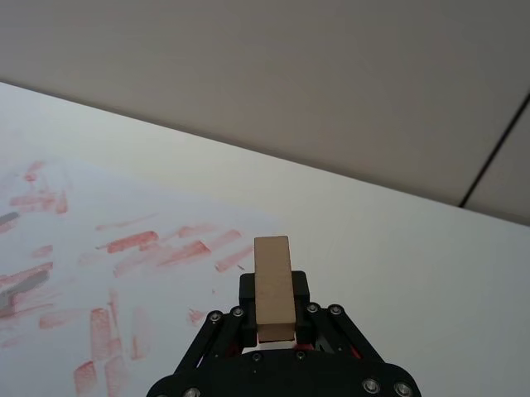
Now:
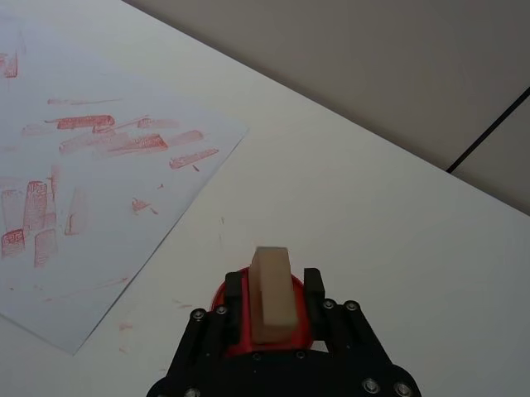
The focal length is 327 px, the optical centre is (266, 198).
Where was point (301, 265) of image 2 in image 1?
hidden
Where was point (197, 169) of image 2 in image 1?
[242, 268]
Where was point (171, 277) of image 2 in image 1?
hidden
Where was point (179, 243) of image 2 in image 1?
hidden
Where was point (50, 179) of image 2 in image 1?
[110, 304]
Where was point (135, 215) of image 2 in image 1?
[193, 326]
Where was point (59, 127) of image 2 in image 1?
[109, 251]
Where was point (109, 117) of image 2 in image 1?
[152, 233]
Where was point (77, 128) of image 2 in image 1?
[126, 249]
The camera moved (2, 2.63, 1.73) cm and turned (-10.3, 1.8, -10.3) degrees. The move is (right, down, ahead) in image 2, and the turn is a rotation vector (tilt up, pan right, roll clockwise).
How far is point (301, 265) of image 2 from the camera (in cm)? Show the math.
Match in image 1: hidden, so can't triangulate
Depth ≈ 23.7 cm
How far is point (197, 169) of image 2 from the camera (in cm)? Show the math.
Match in image 1: (242, 268)
Lens distortion: small
With the camera's turn undone = (242, 268) rotated by (10.3, -1.8, 10.3) degrees = (226, 202)
Shift in y = 202 − 169 = 33 px
Pixels from centre = 202 − 198 = 4 px
Depth = (focal length × move down − pixels from centre × move ahead) ÷ shift = (327 × 2.63 − 4 × 1.73) ÷ 33 = (860.01 − 6.92) ÷ 33 = 853.09 ÷ 33 = 25.9 cm
